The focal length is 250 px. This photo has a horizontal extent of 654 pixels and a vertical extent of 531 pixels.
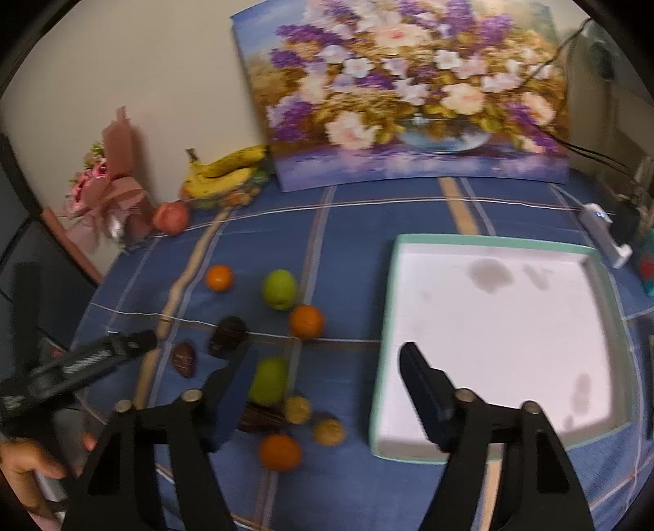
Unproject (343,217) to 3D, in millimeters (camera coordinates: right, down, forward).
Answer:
(26, -94, 366)

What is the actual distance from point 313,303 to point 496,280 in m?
0.215

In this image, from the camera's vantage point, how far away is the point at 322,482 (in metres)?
0.168

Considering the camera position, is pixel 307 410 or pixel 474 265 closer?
pixel 307 410

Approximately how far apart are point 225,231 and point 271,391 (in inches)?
12.72

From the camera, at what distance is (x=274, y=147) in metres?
0.404

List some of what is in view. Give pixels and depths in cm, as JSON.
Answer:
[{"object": "flower painting", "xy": [409, 94], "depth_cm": 29.9}]

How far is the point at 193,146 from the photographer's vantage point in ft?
1.564

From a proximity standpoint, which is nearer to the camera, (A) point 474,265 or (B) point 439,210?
(A) point 474,265

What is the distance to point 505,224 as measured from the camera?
0.915 ft

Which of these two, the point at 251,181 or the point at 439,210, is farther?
the point at 251,181

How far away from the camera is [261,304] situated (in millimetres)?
306

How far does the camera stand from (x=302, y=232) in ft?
1.206

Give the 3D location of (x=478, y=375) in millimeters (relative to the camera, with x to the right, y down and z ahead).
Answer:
(140, 87, 188)

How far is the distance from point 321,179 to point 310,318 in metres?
0.288

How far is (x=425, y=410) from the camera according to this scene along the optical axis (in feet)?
0.249

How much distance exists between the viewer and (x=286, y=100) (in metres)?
0.341

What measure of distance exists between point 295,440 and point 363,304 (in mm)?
158
